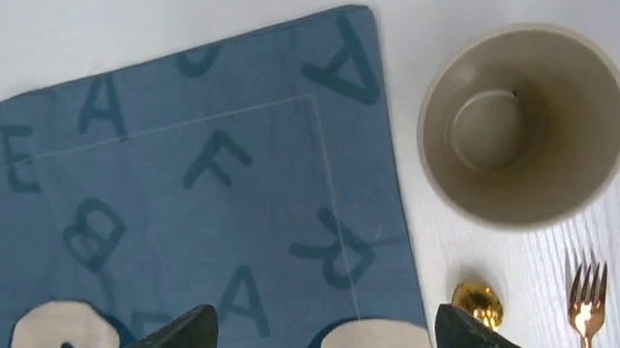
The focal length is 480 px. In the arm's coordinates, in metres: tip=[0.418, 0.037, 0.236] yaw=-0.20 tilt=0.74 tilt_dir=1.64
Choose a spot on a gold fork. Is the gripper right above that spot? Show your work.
Gold fork: pixel (587, 294)
Where the gripper would land: (396, 226)
Error right in the picture ≈ 0.134 m
Error up in the picture ≈ -0.043 m
Picture right, in the arm's axes = (cos(yaw), sin(yaw)) = (cos(-0.20), sin(-0.20)) = (0.980, -0.199)
Picture up, in the arm's axes = (-sin(yaw), cos(yaw)) = (0.199, 0.980)
Move = error right × picture right + error up × picture up = 0.134 × (0.980, -0.199) + (-0.043) × (0.199, 0.980) = (0.123, -0.069) m
Goal = tip + move = (0.418, 0.037) + (0.123, -0.069) = (0.541, -0.032) m
Length of the move = √(0.123² + (-0.069)²) = 0.141 m
Lined up (within 0.02 m)? 0.141 ≥ 0.02, so no
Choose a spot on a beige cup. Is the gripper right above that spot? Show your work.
Beige cup: pixel (525, 121)
Where the gripper would land: (396, 226)
Error right in the picture ≈ 0.084 m
Error up in the picture ≈ 0.074 m
Picture right, in the arm's axes = (cos(yaw), sin(yaw)) = (cos(-0.20), sin(-0.20)) = (0.980, -0.199)
Picture up, in the arm's axes = (-sin(yaw), cos(yaw)) = (0.199, 0.980)
Move = error right × picture right + error up × picture up = 0.084 × (0.980, -0.199) + 0.074 × (0.199, 0.980) = (0.097, 0.056) m
Goal = tip + move = (0.418, 0.037) + (0.097, 0.056) = (0.515, 0.093) m
Length of the move = √(0.097² + 0.056²) = 0.112 m
Lined up (within 0.02 m)? 0.112 ≥ 0.02, so no
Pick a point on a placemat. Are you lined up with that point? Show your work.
Placemat: pixel (221, 174)
Where the gripper would land: (396, 226)
Error right in the picture ≈ -0.136 m
Error up in the picture ≈ 0.037 m
Picture right, in the arm's axes = (cos(yaw), sin(yaw)) = (cos(-0.20), sin(-0.20)) = (0.980, -0.199)
Picture up, in the arm's axes = (-sin(yaw), cos(yaw)) = (0.199, 0.980)
Move = error right × picture right + error up × picture up = -0.136 × (0.980, -0.199) + 0.037 × (0.199, 0.980) = (-0.126, 0.063) m
Goal = tip + move = (0.418, 0.037) + (-0.126, 0.063) = (0.292, 0.100) m
Length of the move = √((-0.126)² + 0.063²) = 0.141 m
Lined up (within 0.02 m)? 0.141 ≥ 0.02, so no
